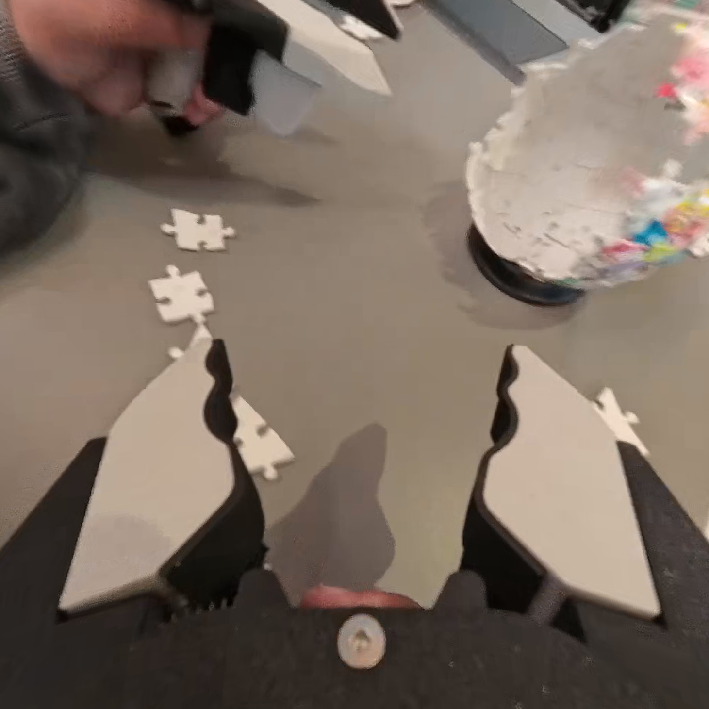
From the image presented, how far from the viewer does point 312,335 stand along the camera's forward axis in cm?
22.4

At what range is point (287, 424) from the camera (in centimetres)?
19.8

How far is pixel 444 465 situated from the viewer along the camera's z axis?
0.655ft

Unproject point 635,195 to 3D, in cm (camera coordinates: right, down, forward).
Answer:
(12.4, -6.9, 17.1)

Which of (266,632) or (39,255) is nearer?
(266,632)

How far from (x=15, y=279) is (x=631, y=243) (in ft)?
1.014

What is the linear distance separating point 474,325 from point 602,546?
19.1 centimetres

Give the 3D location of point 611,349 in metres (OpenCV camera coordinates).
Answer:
(0.167, -0.003, 0.249)

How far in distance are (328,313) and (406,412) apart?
7.4cm

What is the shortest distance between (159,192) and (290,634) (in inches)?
10.77

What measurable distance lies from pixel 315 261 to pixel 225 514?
0.655 feet

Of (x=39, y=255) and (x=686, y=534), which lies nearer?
(x=686, y=534)

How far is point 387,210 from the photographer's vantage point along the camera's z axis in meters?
0.278

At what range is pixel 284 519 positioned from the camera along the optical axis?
17.8 centimetres

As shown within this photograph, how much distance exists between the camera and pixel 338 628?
49mm

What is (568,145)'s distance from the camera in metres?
0.220

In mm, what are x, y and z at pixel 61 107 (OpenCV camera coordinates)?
(-156, -131, 221)

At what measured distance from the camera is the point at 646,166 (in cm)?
18.1

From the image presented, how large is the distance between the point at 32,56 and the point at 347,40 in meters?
0.151

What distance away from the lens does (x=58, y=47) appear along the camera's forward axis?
19.5cm
